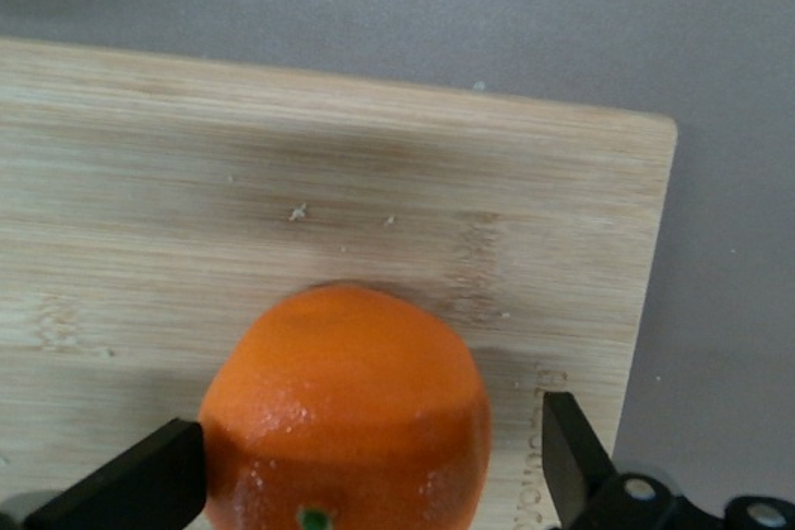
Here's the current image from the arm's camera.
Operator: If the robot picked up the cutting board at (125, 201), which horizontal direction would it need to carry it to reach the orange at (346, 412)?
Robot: right
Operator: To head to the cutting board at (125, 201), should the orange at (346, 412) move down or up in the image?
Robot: up
